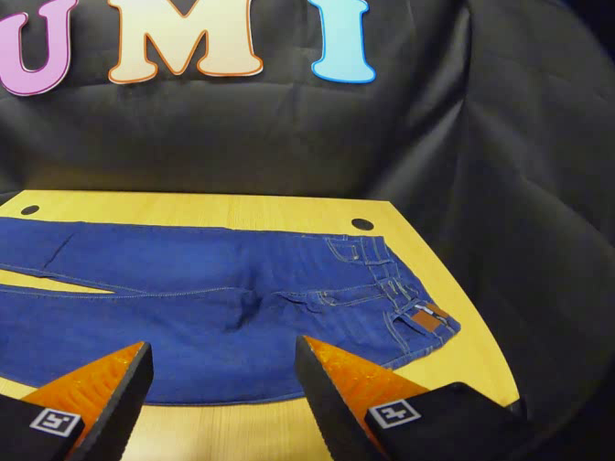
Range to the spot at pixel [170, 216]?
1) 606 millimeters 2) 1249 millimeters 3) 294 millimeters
1
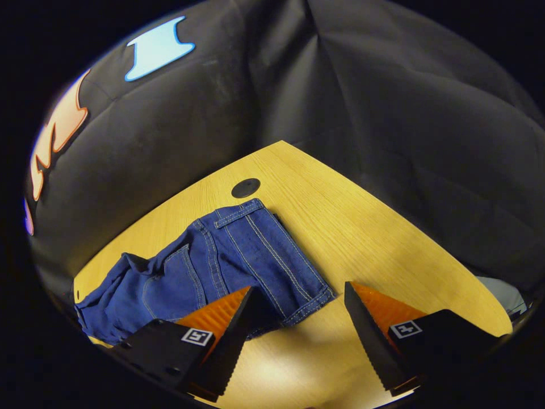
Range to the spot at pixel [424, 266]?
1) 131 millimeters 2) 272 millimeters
1
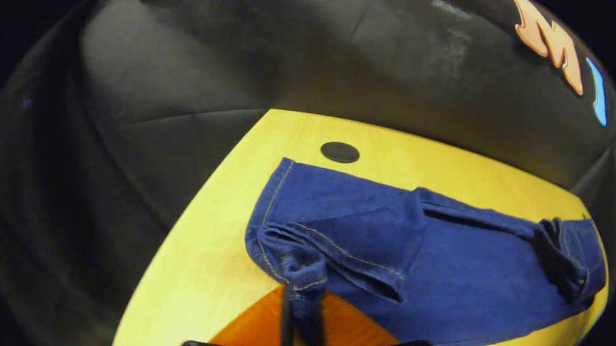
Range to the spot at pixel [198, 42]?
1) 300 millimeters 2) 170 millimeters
1
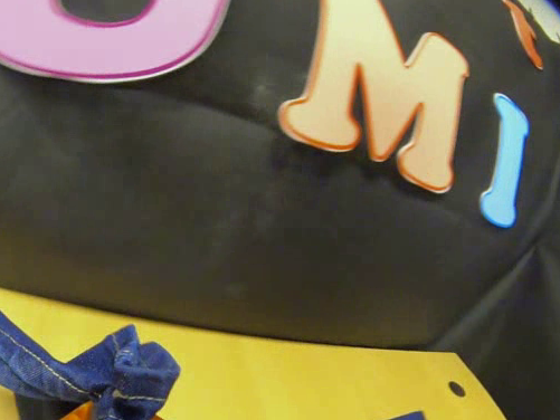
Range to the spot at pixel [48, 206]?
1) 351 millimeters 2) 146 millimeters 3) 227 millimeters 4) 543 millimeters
1
